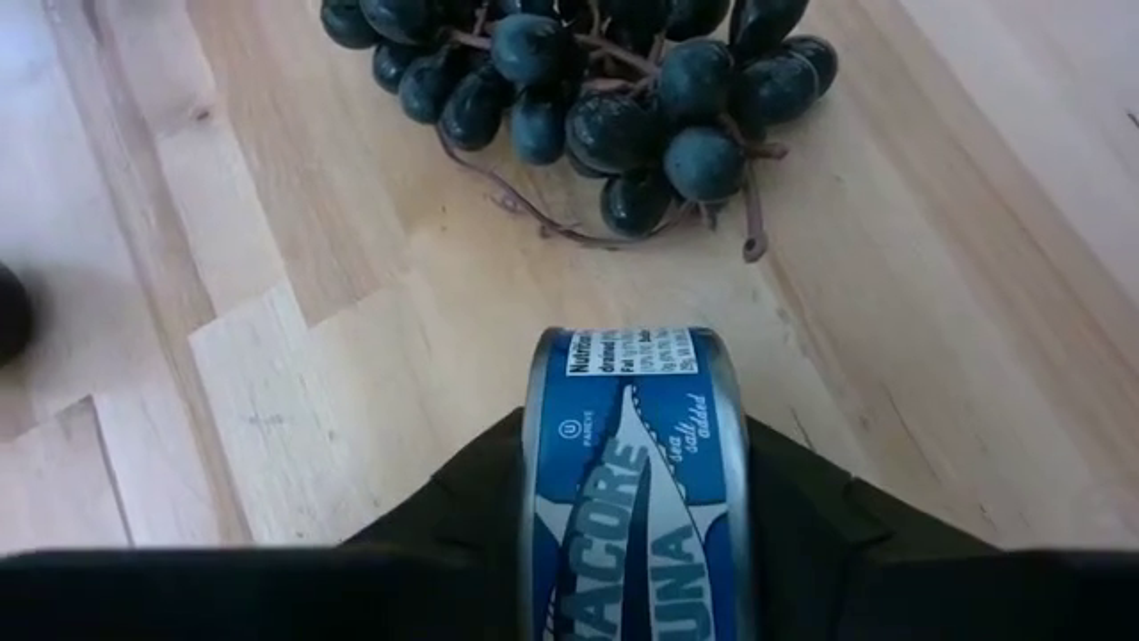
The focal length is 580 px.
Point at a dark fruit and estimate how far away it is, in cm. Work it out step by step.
Position in the image: (705, 159)
Edge pixels: (664, 164), (746, 164)
Span in pixels = 746 - 664 = 82 px
Actual span ≈ 1.8 cm
Distance from the camera = focal length × actual span / span in pixels = 580 × 1.8 / 82 = 12.7 cm
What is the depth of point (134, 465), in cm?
19.7
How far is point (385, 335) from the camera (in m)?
0.18
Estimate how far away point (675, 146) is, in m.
0.13
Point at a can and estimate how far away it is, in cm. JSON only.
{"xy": [634, 542], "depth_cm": 7.5}
